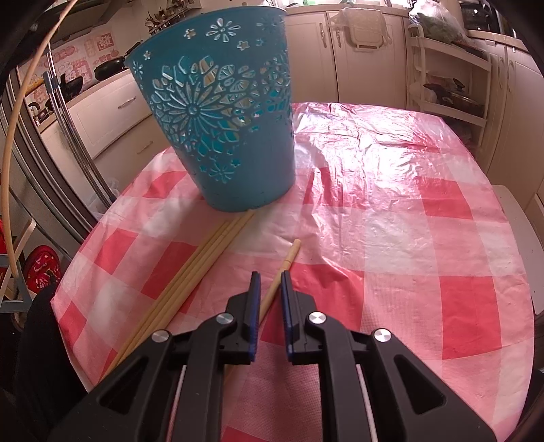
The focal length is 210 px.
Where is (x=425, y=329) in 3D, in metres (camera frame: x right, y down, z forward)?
(0.088, 0.058, 0.085)

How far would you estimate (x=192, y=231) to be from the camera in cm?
17.9

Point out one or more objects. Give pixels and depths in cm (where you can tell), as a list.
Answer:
- single stick (284,266)
- basket (221,112): 11.3 cm

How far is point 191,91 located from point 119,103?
1.21 metres

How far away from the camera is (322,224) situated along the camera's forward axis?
0.508 ft

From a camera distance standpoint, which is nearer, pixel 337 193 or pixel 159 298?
pixel 159 298

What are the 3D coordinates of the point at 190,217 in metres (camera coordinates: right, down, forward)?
(-0.079, -0.010, 0.194)

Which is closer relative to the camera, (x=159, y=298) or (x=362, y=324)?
(x=362, y=324)

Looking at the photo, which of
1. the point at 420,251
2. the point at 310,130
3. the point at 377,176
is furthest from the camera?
the point at 310,130

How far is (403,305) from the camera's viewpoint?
0.326ft

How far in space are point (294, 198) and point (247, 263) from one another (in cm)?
7.3

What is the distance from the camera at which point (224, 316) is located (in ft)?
0.26

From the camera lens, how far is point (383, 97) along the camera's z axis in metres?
0.78

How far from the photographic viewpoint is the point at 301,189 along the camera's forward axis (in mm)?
187

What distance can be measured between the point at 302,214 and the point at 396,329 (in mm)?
110

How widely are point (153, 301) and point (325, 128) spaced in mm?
287

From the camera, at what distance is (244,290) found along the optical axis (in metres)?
0.13

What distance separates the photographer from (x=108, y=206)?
530 mm
